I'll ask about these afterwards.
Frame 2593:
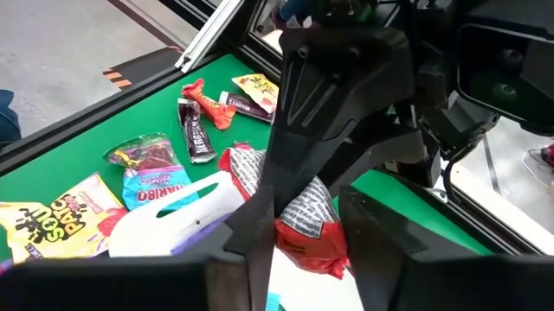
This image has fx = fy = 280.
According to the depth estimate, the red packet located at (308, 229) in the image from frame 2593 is 0.097 metres from the camera.
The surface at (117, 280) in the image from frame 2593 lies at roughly 0.035 metres from the camera.
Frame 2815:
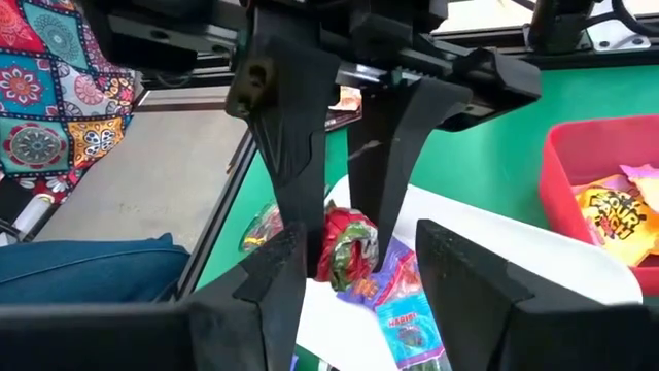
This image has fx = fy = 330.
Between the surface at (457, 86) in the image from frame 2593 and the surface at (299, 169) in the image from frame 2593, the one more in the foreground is the surface at (299, 169) in the image from frame 2593.
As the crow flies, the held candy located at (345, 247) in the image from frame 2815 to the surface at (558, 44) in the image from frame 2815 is 0.420 metres.
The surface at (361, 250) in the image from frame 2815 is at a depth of 0.120 metres.
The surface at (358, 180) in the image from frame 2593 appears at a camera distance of 0.426 metres.
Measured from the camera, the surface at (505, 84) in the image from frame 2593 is 0.117 metres away.
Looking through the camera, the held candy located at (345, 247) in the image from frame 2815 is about 0.117 metres away.
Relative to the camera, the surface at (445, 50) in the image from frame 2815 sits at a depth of 0.148 metres.
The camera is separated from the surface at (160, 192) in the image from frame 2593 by 0.265 metres.
